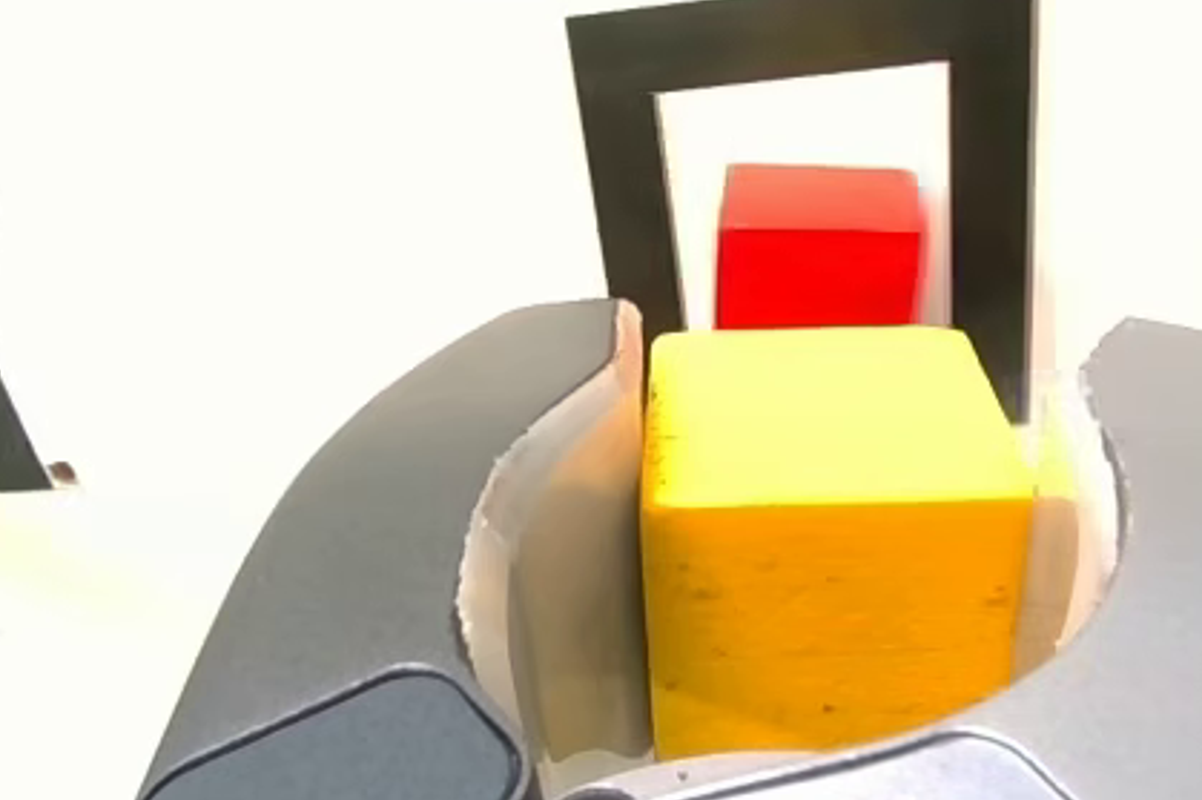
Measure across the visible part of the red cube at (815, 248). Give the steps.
True size ≈ 3.9 cm
Edge pixels: (719, 246), (923, 252)
Size in pixels = √((923 - 719)² + (252 - 246)²) = 204 px
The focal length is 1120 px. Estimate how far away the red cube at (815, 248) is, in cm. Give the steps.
Distance from the camera = focal length × true size / size in pixels = 1120 × 3.9 / 204 = 21.4 cm
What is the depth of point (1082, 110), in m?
0.235
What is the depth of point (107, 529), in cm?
32.3
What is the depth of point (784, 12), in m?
0.233
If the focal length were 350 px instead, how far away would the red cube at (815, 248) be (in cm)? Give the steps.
Distance from the camera = focal length × true size / size in pixels = 350 × 3.9 / 204 = 6.7 cm
